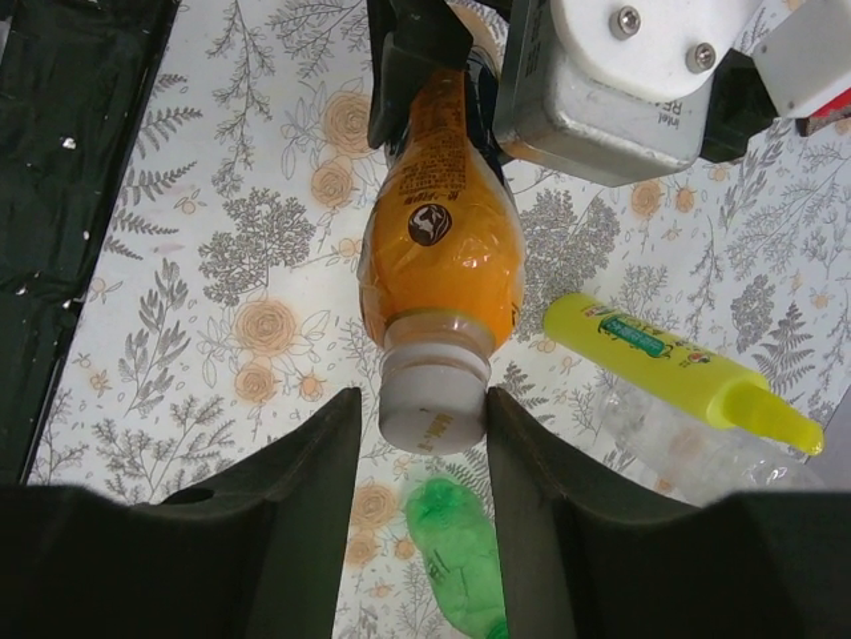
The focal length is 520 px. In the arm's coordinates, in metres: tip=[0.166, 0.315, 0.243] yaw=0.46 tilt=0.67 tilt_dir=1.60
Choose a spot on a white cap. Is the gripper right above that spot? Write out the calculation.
White cap: pixel (430, 400)
Spot straight below the gripper: (421, 392)
Gap right in the picture ~ -0.003 m
Gap up in the picture ~ 0.006 m
Picture right, in the arm's axes = (cos(yaw), sin(yaw)) = (cos(0.46), sin(0.46)) = (0.896, 0.444)
Picture up, in the arm's axes = (-sin(yaw), cos(yaw)) = (-0.444, 0.896)
Move = gap right * picture right + gap up * picture up = -0.003 * (0.896, 0.444) + 0.006 * (-0.444, 0.896) = (-0.005, 0.004) m
Goal = tip + move = (0.166, 0.315) + (-0.005, 0.004) = (0.161, 0.319) m
Distance to move = sqrt((-0.005)**2 + 0.004**2) = 0.006 m
Lined up (within 0.02 m)? 0.006 < 0.02, so yes
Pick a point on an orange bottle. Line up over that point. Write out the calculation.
Orange bottle: pixel (439, 253)
Spot straight below the gripper: (421, 392)
Gap right in the picture ~ 0.008 m
Gap up in the picture ~ 0.038 m
Picture right, in the arm's axes = (cos(yaw), sin(yaw)) = (cos(0.46), sin(0.46)) = (0.896, 0.444)
Picture up, in the arm's axes = (-sin(yaw), cos(yaw)) = (-0.444, 0.896)
Move = gap right * picture right + gap up * picture up = 0.008 * (0.896, 0.444) + 0.038 * (-0.444, 0.896) = (-0.010, 0.038) m
Goal = tip + move = (0.166, 0.315) + (-0.010, 0.038) = (0.156, 0.353) m
Distance to move = sqrt((-0.010)**2 + 0.038**2) = 0.039 m
Lined up to begin with (within 0.02 m)? 0.039 >= 0.02, so no
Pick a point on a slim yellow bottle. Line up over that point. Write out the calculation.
Slim yellow bottle: pixel (665, 361)
Spot straight below the gripper: (421, 392)
Gap right in the picture ~ 0.181 m
Gap up in the picture ~ -0.044 m (measured in the arm's xy plane; from this camera angle, the point appears above the landing spot)
Picture right, in the arm's axes = (cos(yaw), sin(yaw)) = (cos(0.46), sin(0.46)) = (0.896, 0.444)
Picture up, in the arm's axes = (-sin(yaw), cos(yaw)) = (-0.444, 0.896)
Move = gap right * picture right + gap up * picture up = 0.181 * (0.896, 0.444) + (-0.044) * (-0.444, 0.896) = (0.182, 0.041) m
Goal = tip + move = (0.166, 0.315) + (0.182, 0.041) = (0.348, 0.356) m
Distance to move = sqrt(0.182**2 + 0.041**2) = 0.187 m
Lined up to begin with (within 0.02 m)? 0.187 >= 0.02, so no
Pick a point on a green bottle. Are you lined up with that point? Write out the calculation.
Green bottle: pixel (459, 565)
Spot straight below the gripper: (421, 392)
Gap right in the picture ~ 0.070 m
Gap up in the picture ~ -0.188 m
Picture right, in the arm's axes = (cos(yaw), sin(yaw)) = (cos(0.46), sin(0.46)) = (0.896, 0.444)
Picture up, in the arm's axes = (-sin(yaw), cos(yaw)) = (-0.444, 0.896)
Move = gap right * picture right + gap up * picture up = 0.070 * (0.896, 0.444) + (-0.188) * (-0.444, 0.896) = (0.146, -0.137) m
Goal = tip + move = (0.166, 0.315) + (0.146, -0.137) = (0.312, 0.178) m
Distance to move = sqrt(0.146**2 + (-0.137)**2) = 0.200 m
Lined up (within 0.02 m)? 0.200 >= 0.02, so no
